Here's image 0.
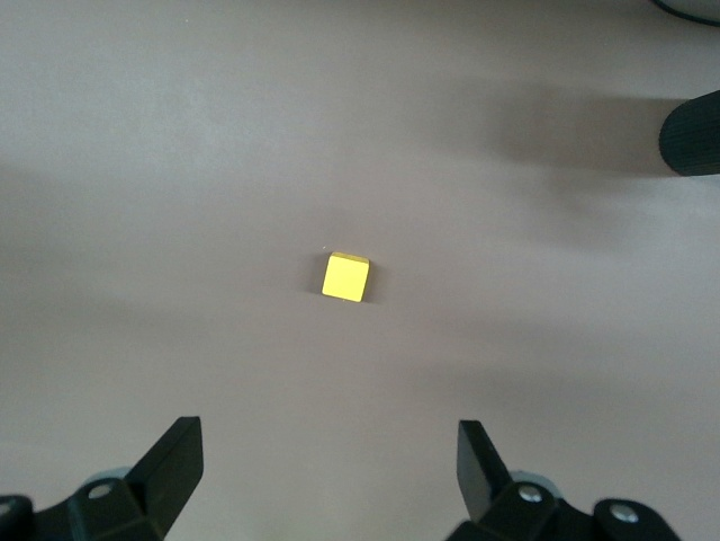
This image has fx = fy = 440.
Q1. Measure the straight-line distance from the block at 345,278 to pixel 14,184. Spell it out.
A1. forty-six centimetres

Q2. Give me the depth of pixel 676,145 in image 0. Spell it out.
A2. fifty-two centimetres

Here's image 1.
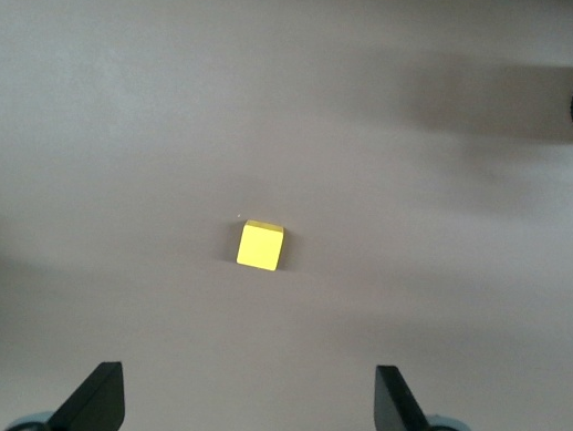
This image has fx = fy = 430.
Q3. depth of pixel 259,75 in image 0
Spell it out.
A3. fifty-five centimetres

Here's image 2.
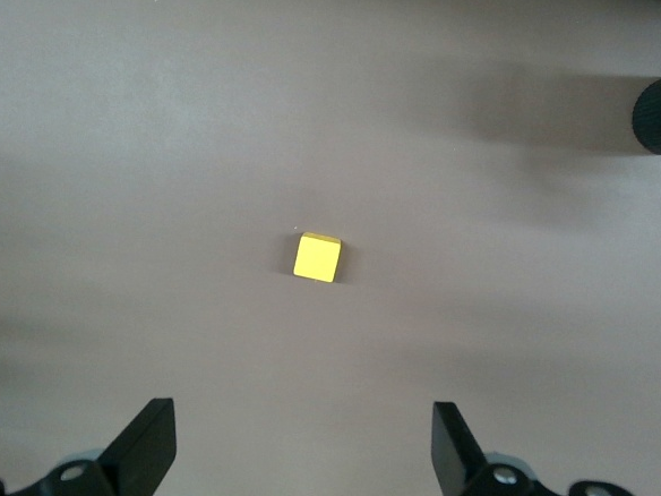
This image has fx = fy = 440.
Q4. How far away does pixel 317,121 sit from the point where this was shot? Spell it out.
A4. fifty-six centimetres

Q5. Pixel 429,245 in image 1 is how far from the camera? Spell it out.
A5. fifty-eight centimetres

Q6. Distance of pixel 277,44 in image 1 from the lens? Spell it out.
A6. fifty-four centimetres

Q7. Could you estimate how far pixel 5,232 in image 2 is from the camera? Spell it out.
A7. fifty-nine centimetres

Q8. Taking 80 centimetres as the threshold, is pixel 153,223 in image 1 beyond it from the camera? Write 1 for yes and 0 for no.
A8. 0

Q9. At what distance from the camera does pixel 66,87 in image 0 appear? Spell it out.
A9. fifty-five centimetres

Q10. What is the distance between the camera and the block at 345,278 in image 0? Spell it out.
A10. fifty-four centimetres

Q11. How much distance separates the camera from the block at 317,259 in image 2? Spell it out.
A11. fifty-four centimetres

